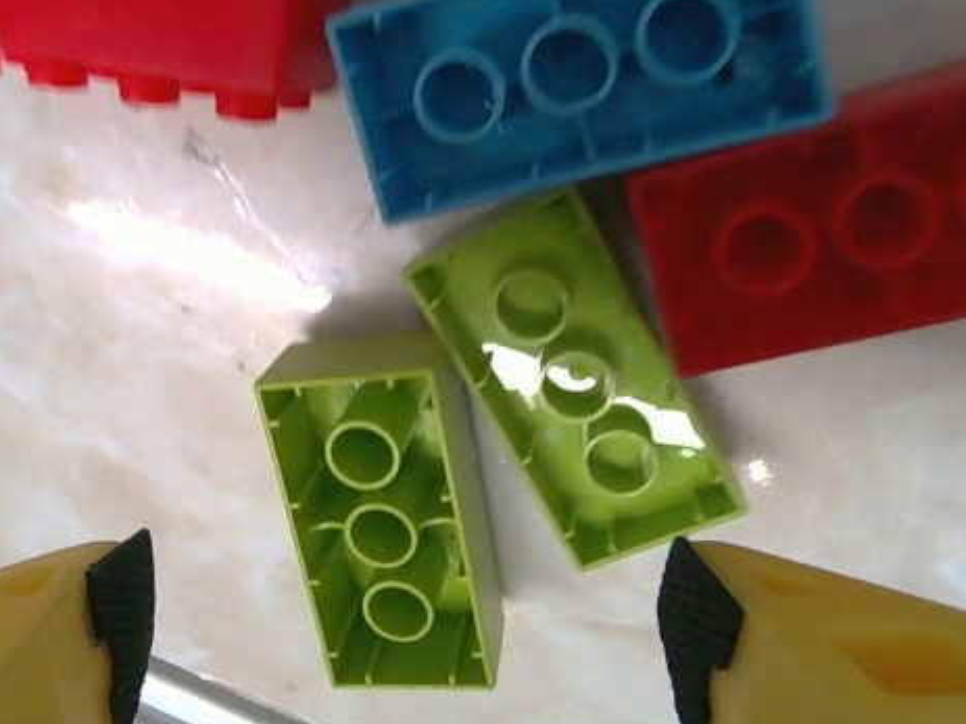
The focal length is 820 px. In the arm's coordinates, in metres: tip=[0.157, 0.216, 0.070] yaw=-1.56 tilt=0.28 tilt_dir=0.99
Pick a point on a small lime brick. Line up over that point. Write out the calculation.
Small lime brick: at (530, 303)
Going straight down, the gripper lands at: (471, 393)
Offset right in the picture ≈ 0.009 m
Offset up in the picture ≈ 0.016 m
Picture right, in the arm's axes = (cos(yaw), sin(yaw)) = (cos(-1.56), sin(-1.56)) = (0.011, -1.000)
Picture up, in the arm's axes = (-sin(yaw), cos(yaw)) = (1.000, 0.011)
Move = offset right × picture right + offset up × picture up = 0.009 × (0.011, -1.000) + 0.016 × (1.000, 0.011) = (0.016, -0.009) m
New position = tip + move = (0.157, 0.216) + (0.016, -0.009) = (0.173, 0.207) m
Distance to move = √(0.016² + (-0.009)²) = 0.018 m
Lined up to begin with (within 0.02 m)? 0.018 < 0.02, so yes
